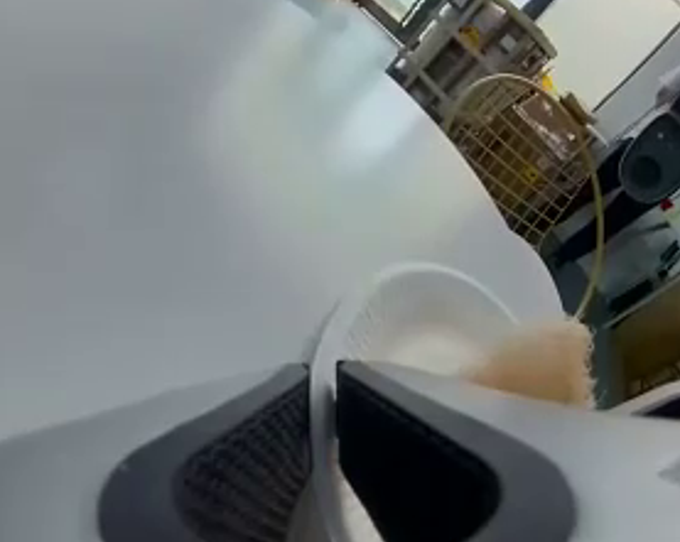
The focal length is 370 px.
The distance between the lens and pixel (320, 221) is 186 millimetres.
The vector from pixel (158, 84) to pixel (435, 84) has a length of 2075 millimetres.
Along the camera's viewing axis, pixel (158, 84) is 159 millimetres out.
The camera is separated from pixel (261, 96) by 205 millimetres.
